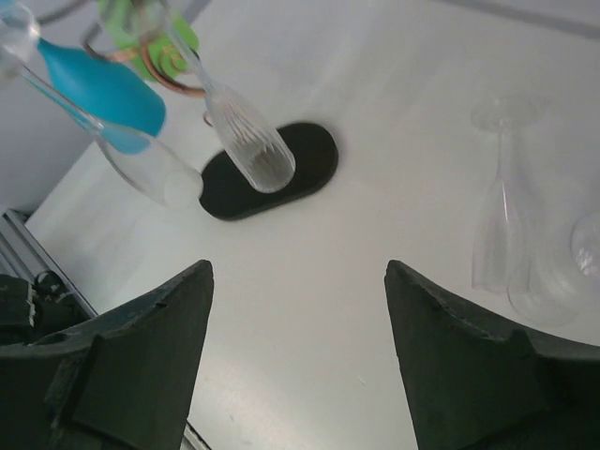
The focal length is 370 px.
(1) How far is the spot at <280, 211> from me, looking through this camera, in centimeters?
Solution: 52.5
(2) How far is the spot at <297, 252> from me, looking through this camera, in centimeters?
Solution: 49.5
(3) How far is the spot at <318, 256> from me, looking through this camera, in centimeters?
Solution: 48.5
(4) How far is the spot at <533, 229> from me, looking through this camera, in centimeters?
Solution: 41.5
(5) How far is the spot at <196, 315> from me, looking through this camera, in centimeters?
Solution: 12.4
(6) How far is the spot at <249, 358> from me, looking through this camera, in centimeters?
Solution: 46.5
